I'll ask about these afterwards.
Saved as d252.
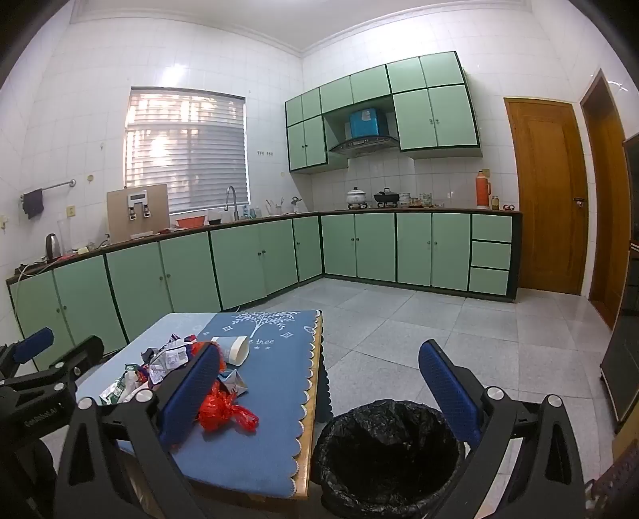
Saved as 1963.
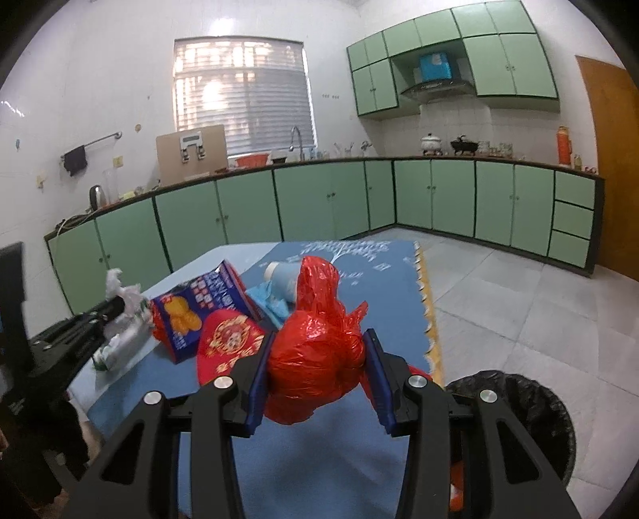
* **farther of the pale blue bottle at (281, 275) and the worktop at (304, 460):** The pale blue bottle
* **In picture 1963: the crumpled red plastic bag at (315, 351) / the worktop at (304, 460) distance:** 0.11 m
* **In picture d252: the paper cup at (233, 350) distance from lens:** 0.47 m
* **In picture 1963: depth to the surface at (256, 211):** 1.74 m
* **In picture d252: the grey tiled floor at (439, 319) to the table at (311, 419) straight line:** 1.59 m
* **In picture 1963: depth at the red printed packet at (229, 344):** 0.22 m
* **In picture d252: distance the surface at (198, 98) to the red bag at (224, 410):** 2.93 m
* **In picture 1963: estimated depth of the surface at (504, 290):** 1.16 m
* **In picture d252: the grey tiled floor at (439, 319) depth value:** 1.63 m
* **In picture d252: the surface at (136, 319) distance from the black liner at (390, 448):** 1.78 m
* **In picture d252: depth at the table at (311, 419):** 0.33 m
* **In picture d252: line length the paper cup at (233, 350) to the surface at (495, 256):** 2.09 m
